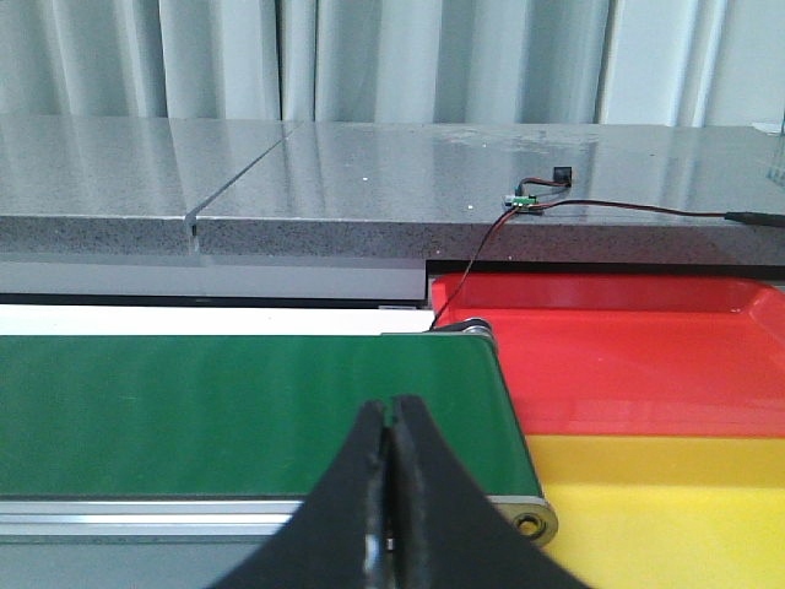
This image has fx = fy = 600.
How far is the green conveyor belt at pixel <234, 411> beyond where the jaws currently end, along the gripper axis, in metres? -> 0.185 metres.
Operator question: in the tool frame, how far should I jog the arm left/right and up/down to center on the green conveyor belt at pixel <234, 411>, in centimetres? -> It's 8.8 centimetres left and 11.2 centimetres down.
